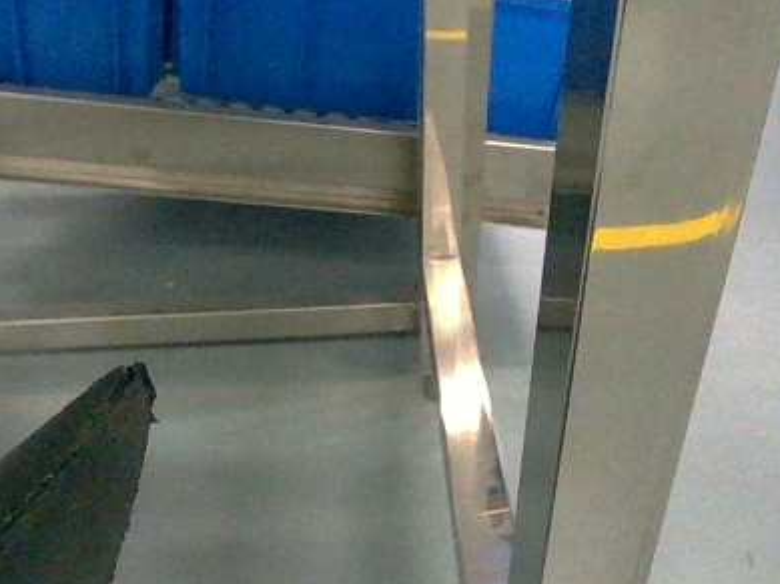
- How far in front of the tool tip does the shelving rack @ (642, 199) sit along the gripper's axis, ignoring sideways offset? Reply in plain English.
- Moving straight along its axis, the tool tip reaches the level of the shelving rack @ (642, 199) after 9.2 cm.
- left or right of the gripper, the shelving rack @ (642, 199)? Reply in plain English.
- To bring the tool in line with the shelving rack @ (642, 199), nudge it right.
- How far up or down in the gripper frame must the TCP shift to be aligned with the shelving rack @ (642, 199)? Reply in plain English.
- The up/down offset of the shelving rack @ (642, 199) from the tool axis, in the gripper's frame, is 2.4 cm down.
